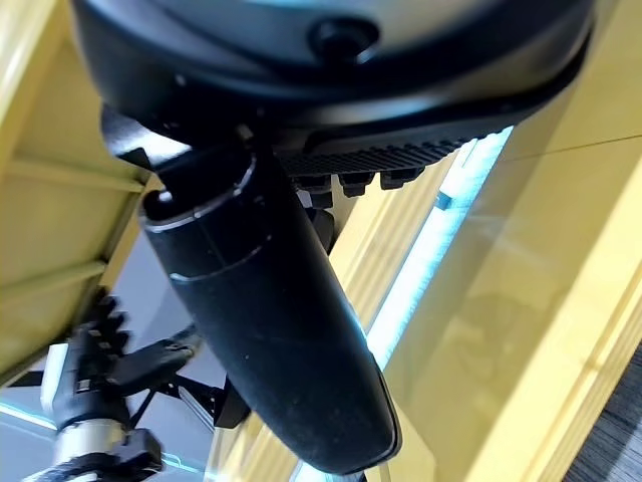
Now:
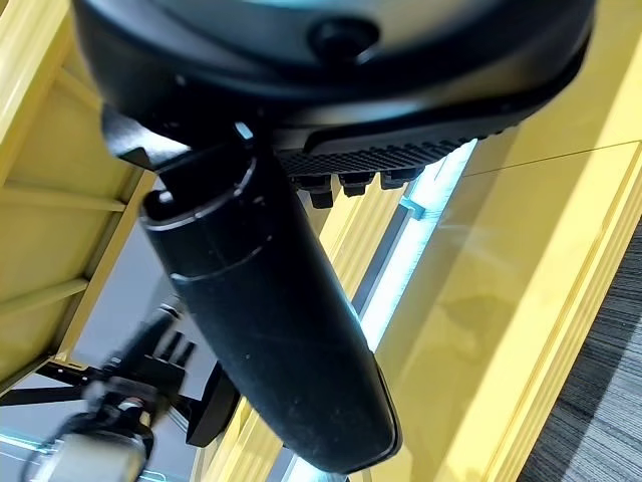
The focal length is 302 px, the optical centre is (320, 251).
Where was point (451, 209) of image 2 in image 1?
[483, 198]
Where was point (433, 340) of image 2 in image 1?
[460, 339]
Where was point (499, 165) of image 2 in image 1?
[540, 151]
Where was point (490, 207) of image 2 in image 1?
[529, 197]
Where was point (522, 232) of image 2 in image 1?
[566, 225]
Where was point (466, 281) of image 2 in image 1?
[500, 277]
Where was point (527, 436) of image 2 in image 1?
[565, 447]
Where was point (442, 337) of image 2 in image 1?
[471, 336]
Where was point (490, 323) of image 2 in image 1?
[526, 323]
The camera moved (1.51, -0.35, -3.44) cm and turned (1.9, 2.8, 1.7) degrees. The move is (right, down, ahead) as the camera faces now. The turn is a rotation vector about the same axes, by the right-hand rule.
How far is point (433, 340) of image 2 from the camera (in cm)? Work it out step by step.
Match in image 1: (460, 339)
Lens distortion: small
Corrected for the turn = (460, 339) rotated by (-1.9, -2.8, -1.7) degrees = (446, 344)
Parallax in x = 446 - 433 = 13 px
Pixels from centre = 446 - 320 = 126 px
Depth = (focal length × move right - pixels from centre × move ahead) / parallax = (302 × 1.51 - 126 × (-3.44)) / 13 = (456.02 - (-433.44)) / 13 = 889.46 / 13 = 68.4 cm
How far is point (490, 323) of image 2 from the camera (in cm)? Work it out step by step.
Match in image 1: (526, 323)
Lens distortion: small
Corrected for the turn = (526, 323) rotated by (-1.9, -2.8, -1.7) degrees = (509, 325)
Parallax in x = 509 - 490 = 19 px
Pixels from centre = 509 - 320 = 189 px
Depth = (focal length × move right - pixels from centre × move ahead) / parallax = (302 × 1.51 - 189 × (-3.44)) / 19 = (456.02 - (-650.16)) / 19 = 1106.18 / 19 = 58.2 cm
